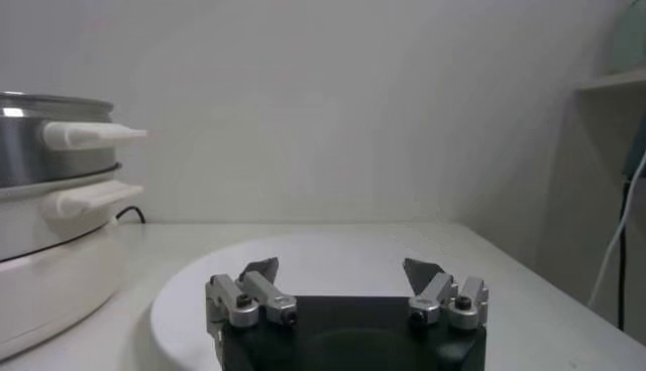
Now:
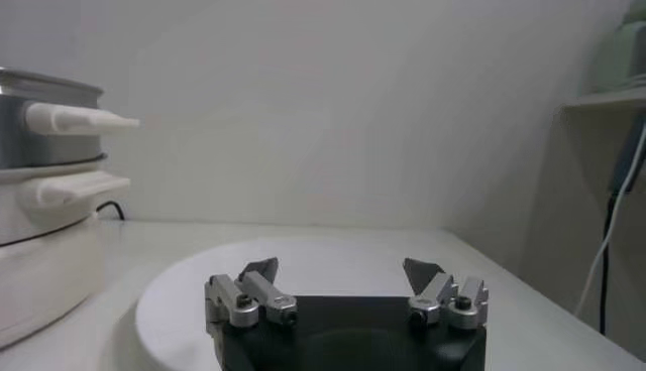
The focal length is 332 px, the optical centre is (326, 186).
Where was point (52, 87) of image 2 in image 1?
[65, 105]
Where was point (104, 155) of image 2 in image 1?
[119, 165]
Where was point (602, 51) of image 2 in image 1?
[616, 30]
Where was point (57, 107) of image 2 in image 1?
[69, 124]
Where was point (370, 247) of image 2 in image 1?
[380, 241]
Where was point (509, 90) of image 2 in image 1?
[517, 76]
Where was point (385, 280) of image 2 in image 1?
[389, 277]
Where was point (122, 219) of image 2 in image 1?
[143, 222]
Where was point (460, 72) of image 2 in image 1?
[466, 61]
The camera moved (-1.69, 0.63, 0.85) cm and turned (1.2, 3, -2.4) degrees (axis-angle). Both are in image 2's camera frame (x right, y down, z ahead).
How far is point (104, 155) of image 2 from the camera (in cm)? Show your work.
Match in image 1: (119, 165)
Lens distortion: small
Without the rotation = (119, 165) rotated by (-1.2, -3, 2.4) degrees = (95, 162)
Disparity in x = 95 - 104 = -9 px, too small to triangulate
Estimated depth ≈ 35.8 cm
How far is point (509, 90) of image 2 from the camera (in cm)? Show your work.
Match in image 1: (517, 76)
Lens distortion: small
Without the rotation = (517, 76) rotated by (-1.2, -3, 2.4) degrees = (498, 94)
Disparity in x = 498 - 509 = -11 px
Pixels from centre = 498 - 326 = 172 px
Depth = (focal length × move right - pixels from centre × move ahead) / disparity = (332 × (-1.69) - 172 × 0.85) / (-11) = (-561.08 - 146.2) / (-11) = -707.28 / (-11) = 64.3 cm
